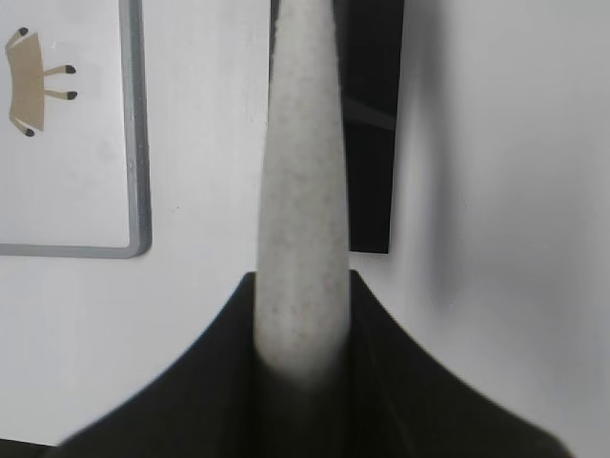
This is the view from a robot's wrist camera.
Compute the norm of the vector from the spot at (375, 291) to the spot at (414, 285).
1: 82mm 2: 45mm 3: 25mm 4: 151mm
3
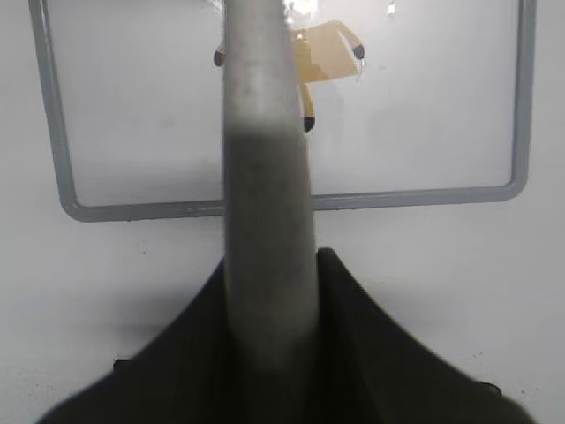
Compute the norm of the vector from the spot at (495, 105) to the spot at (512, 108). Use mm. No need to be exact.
8mm
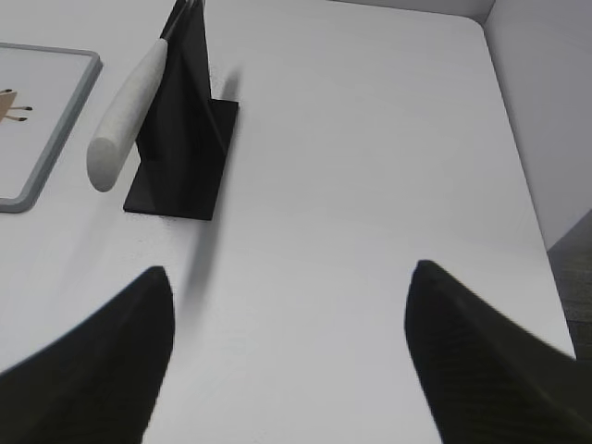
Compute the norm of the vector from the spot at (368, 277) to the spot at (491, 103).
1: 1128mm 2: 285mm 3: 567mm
2
